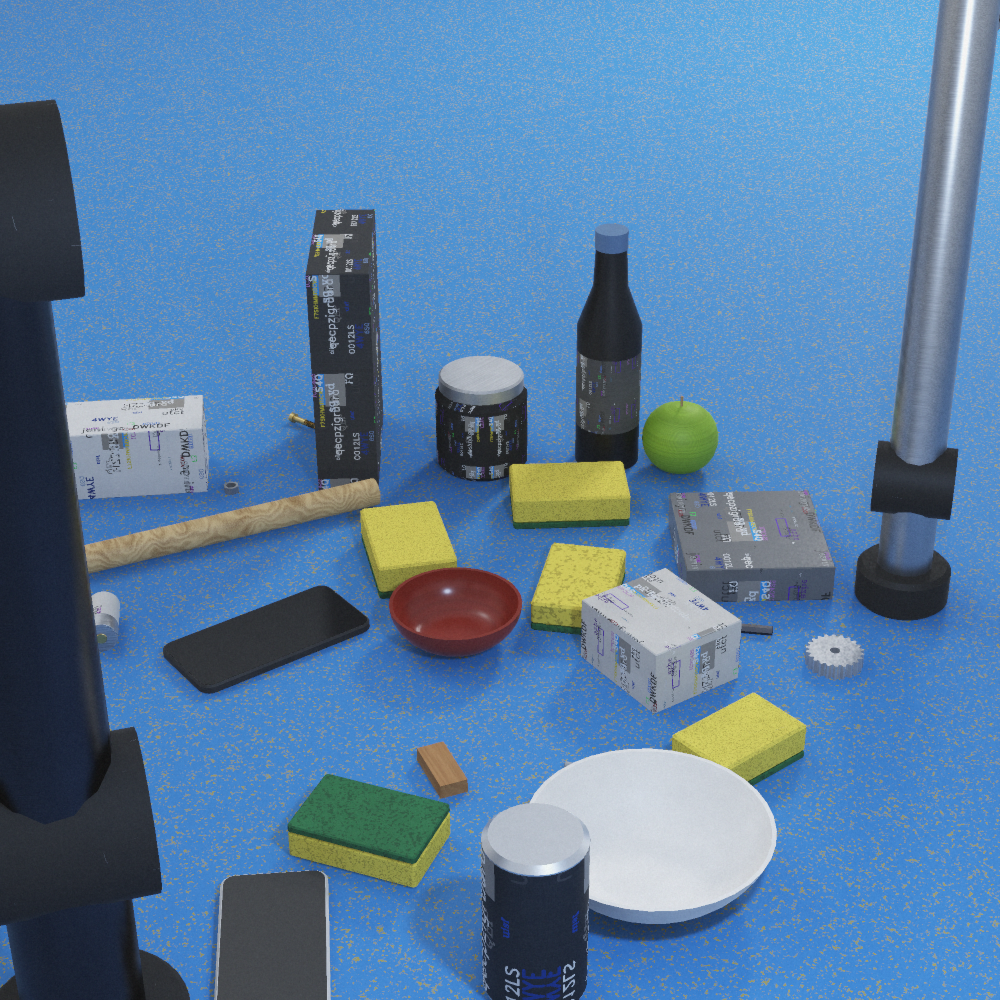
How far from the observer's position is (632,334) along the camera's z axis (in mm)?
1722

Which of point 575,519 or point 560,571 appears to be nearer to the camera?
point 560,571

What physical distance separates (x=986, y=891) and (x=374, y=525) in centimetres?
61.7

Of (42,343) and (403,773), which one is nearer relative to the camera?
(42,343)

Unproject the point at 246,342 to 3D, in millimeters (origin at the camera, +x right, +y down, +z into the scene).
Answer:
(-272, -169, 2039)

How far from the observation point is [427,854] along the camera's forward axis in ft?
4.24

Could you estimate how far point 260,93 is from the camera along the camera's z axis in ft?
9.13

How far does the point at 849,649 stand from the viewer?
150.6 centimetres

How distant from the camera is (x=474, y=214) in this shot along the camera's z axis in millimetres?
2359

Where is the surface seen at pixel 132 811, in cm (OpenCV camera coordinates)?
(-20.0, 16.9, 103.4)

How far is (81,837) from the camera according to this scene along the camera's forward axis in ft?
3.36

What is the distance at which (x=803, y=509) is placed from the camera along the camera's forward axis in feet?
5.44

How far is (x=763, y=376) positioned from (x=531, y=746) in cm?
67.1

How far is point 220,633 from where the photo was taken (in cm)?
153.9

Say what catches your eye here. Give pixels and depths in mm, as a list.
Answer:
- box (751,545): 1605 mm
- can (535,904): 1129 mm

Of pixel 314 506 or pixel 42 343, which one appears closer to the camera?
pixel 42 343

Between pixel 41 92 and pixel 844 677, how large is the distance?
1770mm

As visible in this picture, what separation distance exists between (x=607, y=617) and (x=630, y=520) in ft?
0.82
